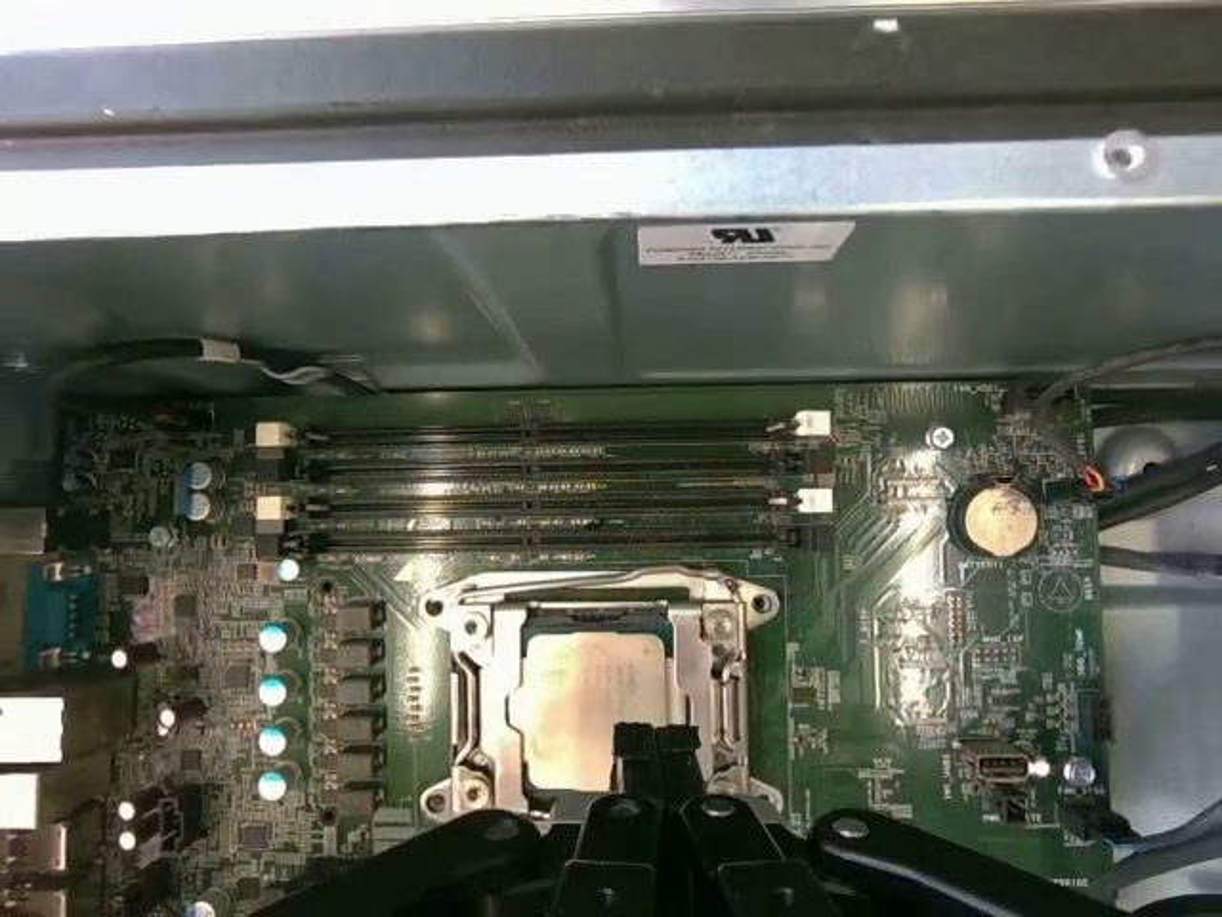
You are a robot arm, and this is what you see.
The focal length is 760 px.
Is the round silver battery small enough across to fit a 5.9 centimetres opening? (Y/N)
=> Y
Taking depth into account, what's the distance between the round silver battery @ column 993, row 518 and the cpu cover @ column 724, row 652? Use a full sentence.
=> The 3D distance between the round silver battery and the cpu cover comes to 8.3 centimetres.
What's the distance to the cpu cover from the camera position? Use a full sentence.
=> By my estimate, the cpu cover is 21.0 centimetres from the camera.
